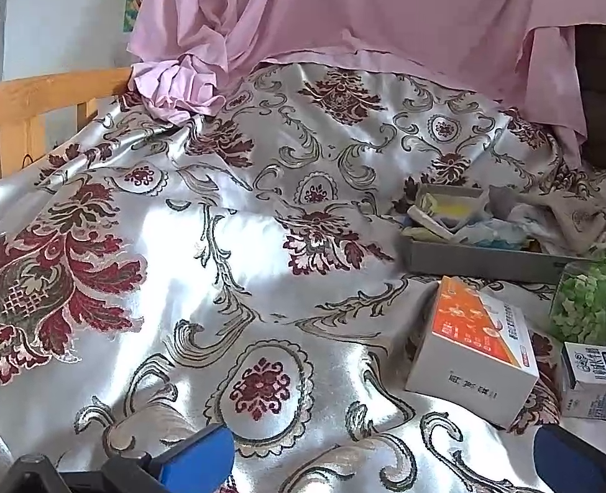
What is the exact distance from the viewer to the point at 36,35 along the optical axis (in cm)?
120.2

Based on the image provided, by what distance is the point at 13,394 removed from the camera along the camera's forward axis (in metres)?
0.22

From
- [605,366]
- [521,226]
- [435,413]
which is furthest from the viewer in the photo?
[521,226]

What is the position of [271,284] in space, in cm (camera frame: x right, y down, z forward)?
(-2.7, 3.2, 40.8)

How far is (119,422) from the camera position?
223mm

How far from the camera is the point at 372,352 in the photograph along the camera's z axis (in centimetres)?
28.7

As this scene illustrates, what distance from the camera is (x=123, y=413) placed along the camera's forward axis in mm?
236

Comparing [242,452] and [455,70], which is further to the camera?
[455,70]

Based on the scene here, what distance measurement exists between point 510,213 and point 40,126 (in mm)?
641

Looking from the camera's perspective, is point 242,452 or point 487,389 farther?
point 487,389

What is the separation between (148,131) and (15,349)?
1.512 ft

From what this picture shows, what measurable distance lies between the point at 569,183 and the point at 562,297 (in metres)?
0.50

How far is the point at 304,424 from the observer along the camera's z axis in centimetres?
23.7

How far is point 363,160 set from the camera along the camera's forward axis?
2.334 ft

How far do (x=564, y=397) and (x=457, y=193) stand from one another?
1.439ft

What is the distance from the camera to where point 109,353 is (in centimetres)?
25.3

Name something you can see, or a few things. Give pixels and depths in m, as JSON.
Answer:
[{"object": "orange-and-white box", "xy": [472, 348], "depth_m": 0.262}, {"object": "patterned bedspread", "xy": [161, 273], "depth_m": 0.320}, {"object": "grey tray", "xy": [478, 259], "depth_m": 0.467}]

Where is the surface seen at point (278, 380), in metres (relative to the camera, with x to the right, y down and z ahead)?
(-0.015, 0.075, 0.254)
